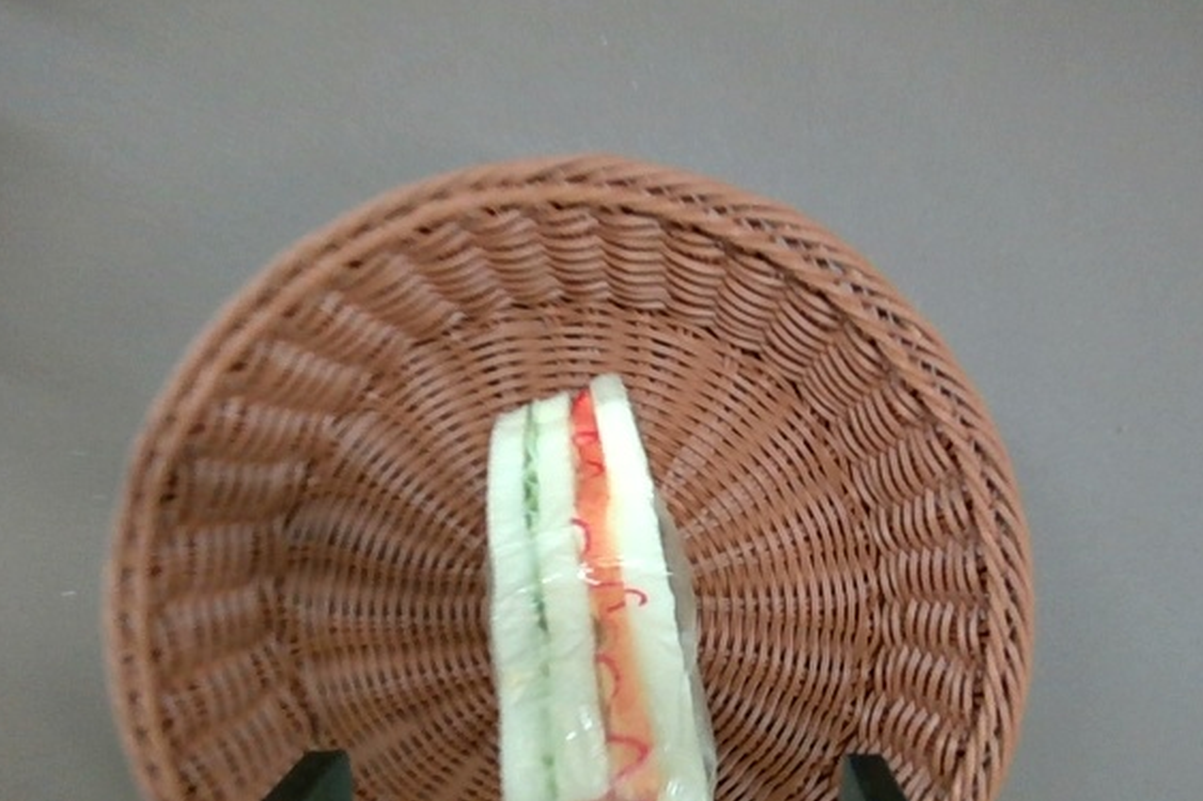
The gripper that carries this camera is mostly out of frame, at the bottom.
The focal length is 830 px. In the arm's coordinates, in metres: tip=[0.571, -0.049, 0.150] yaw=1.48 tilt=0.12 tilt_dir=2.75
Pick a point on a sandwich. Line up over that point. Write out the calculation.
Sandwich: at (597, 654)
Going straight down, the gripper lands at: (607, 716)
Error right in the image ≈ -0.003 m
Error up in the image ≈ 0.013 m
Image right, in the arm's axes = (cos(yaw), sin(yaw)) = (cos(1.48), sin(1.48)) = (0.091, 0.996)
Image up, in the arm's axes = (-sin(yaw), cos(yaw)) = (-0.996, 0.091)
Move = error right × image right + error up × image up = -0.003 × (0.091, 0.996) + 0.013 × (-0.996, 0.091) = (-0.013, -0.002) m
New position = tip + move = (0.571, -0.049) + (-0.013, -0.002) = (0.558, -0.051) m
Distance to move = √((-0.013)² + (-0.002)²) = 0.013 m
Lined up before the move (within 0.02 m)? 0.013 < 0.02, so yes
